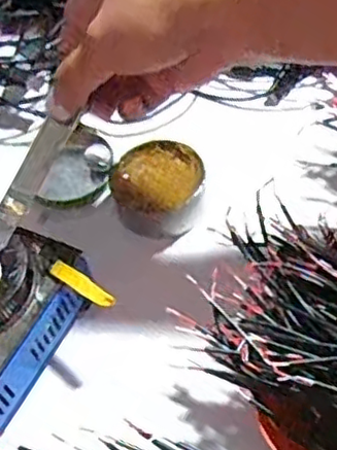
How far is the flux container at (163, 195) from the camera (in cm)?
45.8
